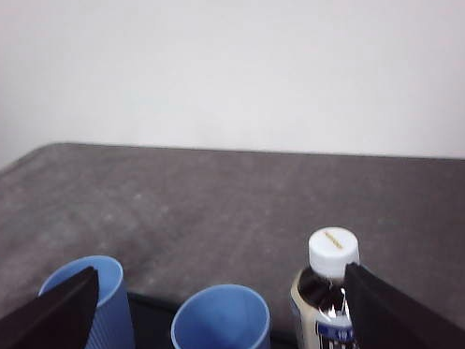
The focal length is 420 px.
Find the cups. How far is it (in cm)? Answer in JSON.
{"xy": [224, 342], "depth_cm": 40.4}
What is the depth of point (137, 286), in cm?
56.3
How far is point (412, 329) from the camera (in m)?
0.085
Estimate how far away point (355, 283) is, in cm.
11.2
